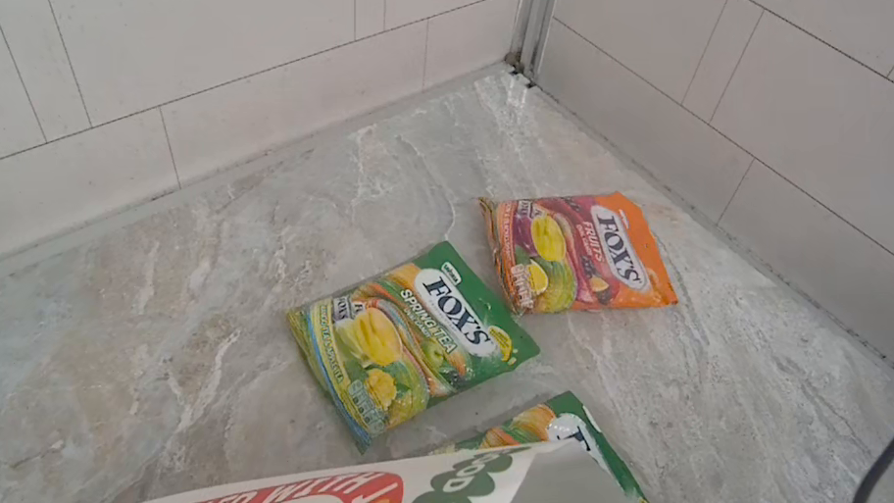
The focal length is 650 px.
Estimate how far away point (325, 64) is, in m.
0.680
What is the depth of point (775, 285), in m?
0.630
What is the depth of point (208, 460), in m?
0.470
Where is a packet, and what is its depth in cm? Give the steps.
Position in the image: (414, 335)
Edge pixels: (320, 383), (489, 292)
Apparent size = sqrt((489 - 320)**2 + (383 - 292)**2) = 192 px
Actual size ~ 16.2 cm
Distance from the camera = focal length * actual size / apparent size = 650 * 16.2 / 192 = 54.8 cm
